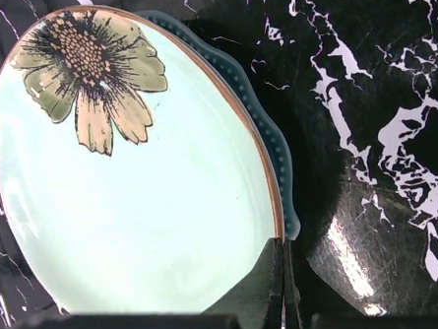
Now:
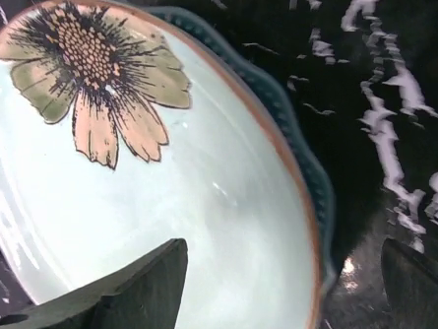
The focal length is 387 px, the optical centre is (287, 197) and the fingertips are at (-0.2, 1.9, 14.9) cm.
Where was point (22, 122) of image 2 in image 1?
[34, 125]
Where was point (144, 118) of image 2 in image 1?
[131, 105]
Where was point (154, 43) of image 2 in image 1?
[133, 36]
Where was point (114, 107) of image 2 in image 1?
[108, 100]
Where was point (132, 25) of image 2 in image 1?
[115, 22]
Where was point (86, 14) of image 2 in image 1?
[80, 19]
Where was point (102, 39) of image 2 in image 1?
[95, 41]
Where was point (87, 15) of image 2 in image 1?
[80, 20]
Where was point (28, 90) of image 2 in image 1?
[38, 94]
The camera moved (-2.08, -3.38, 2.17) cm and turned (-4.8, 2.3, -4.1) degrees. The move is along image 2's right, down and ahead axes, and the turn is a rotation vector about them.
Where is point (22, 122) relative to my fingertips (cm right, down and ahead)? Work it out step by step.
Match in image 1: (34, 125)
Lens distortion: small
Without the rotation = (34, 125) rotated by (4.8, -2.3, 4.1) degrees = (13, 69)
Disparity in y = 69 - 122 = -53 px
Pixels from centre = 69 - 197 = -128 px
Depth = (focal length · move down - pixels from centre · move ahead) / disparity = (387 · (-3.38) - (-128) · 2.17) / (-53) = (-1308.06 - (-277.76)) / (-53) = -1030.3 / (-53) = 19.4 cm
Right of the camera ≈ -13.5 cm
Down from the camera ≈ -3.8 cm
From the fingertips = (right, down, depth) - fingertips = (-13.5, -3.8, 19.4) - (-0.2, 1.9, 14.9) = (-13.3, -5.7, 4.5) cm
If I closed now, would that point be between the fingertips? no
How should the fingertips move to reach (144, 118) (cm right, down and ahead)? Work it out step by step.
Match in image 1: (131, 105)
Lens distortion: small
Without the rotation = (131, 105) rotated by (4.8, -2.3, 4.1) degrees = (117, 56)
Disparity in y = 56 - 118 = -62 px
Pixels from centre = 56 - 197 = -141 px
Depth = (focal length · move down - pixels from centre · move ahead) / disparity = (387 · (-3.38) - (-141) · 2.17) / (-62) = (-1308.06 - (-305.97)) / (-62) = -1002.09 / (-62) = 16.2 cm
Right of the camera = (x - centre x) · depth / focal length = (144 - 287) · 16.2 / 387 = -6.0 cm
Down from the camera = (y - centre y) · depth / focal length = (118 - 197) · 16.2 / 387 = -3.3 cm
From the fingertips = (right, down, depth) - fingertips = (-6.0, -3.3, 16.2) - (-0.2, 1.9, 14.9) = (-5.8, -5.2, 1.3) cm
If I closed now, would that point be between the fingertips? no
